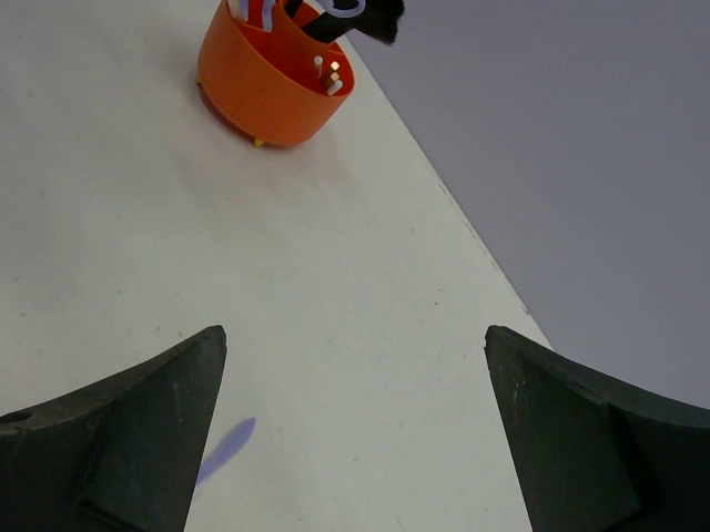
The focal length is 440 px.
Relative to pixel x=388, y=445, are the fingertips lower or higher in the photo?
higher

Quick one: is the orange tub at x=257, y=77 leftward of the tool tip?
yes

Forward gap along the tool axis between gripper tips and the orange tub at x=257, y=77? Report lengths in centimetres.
31.1 centimetres

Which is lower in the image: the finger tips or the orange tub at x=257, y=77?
the finger tips

